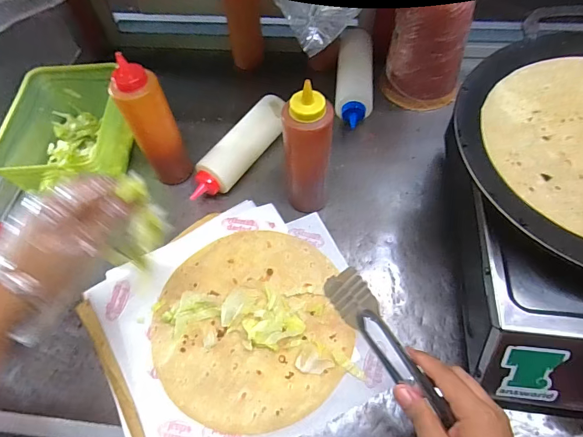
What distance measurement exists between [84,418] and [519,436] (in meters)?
0.483

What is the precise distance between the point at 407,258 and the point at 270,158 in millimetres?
262

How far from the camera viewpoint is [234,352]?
461 mm

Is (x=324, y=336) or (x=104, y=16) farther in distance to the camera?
(x=104, y=16)

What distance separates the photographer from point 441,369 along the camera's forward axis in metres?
0.361

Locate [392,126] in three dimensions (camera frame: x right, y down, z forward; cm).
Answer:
(17.3, -15.7, 65.3)

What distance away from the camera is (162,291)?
50.5 cm

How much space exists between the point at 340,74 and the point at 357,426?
532mm

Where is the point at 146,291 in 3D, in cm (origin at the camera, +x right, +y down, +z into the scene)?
(-19.2, 9.6, 50.6)

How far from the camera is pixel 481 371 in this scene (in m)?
0.393

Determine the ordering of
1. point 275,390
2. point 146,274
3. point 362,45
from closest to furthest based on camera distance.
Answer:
point 275,390
point 146,274
point 362,45

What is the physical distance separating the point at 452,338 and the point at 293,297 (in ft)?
0.652

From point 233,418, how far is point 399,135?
485 millimetres

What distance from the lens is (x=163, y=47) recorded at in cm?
80.6

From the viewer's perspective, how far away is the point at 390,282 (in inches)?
20.15

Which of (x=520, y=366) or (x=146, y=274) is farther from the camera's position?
(x=146, y=274)

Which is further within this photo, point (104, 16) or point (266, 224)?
point (104, 16)

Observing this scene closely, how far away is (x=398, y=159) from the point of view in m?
0.613

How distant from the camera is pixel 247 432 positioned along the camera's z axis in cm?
41.8

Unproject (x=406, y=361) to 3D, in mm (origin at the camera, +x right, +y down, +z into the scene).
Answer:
(120, 148, 396)

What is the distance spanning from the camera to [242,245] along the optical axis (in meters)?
0.534

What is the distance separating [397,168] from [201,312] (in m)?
0.364

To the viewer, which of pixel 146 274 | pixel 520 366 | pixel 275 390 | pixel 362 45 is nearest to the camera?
pixel 520 366
